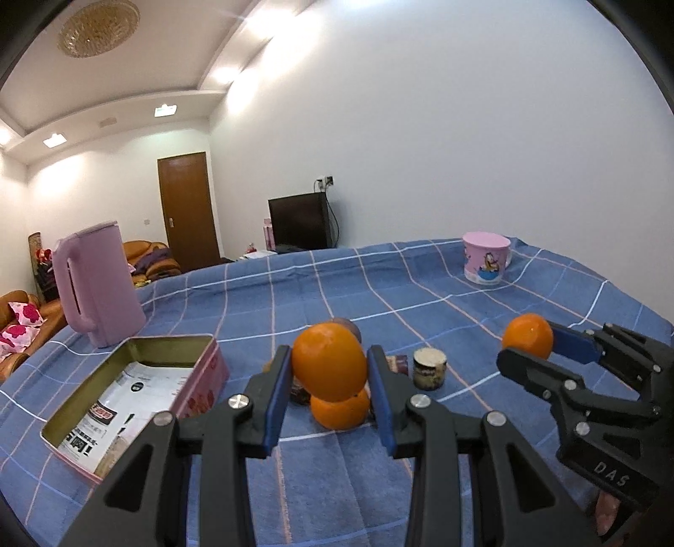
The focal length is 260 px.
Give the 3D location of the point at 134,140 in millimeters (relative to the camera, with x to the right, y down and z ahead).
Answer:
(-3190, -2405, 2770)

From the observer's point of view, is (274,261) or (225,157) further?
(225,157)

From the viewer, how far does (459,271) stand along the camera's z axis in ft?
1.647

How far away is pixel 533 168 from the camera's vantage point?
2.376 feet

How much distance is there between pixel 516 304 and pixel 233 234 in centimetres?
381.7

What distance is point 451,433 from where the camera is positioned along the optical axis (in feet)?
0.199

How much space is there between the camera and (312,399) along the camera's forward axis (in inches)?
7.57

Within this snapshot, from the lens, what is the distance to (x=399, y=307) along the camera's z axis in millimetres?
386

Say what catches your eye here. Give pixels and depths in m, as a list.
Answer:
- open tin (139, 396): 0.218 m

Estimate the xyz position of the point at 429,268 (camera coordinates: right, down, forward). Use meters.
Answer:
(0.206, -0.039, 0.503)

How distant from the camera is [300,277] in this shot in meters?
0.485

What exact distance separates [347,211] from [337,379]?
1709 mm

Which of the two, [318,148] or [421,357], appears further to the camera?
[318,148]

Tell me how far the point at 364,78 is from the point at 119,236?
61.97 inches

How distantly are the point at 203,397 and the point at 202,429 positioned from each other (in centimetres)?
16.2

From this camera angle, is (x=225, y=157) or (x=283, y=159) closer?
(x=283, y=159)

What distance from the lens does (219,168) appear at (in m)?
3.481

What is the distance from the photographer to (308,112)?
166.0 centimetres
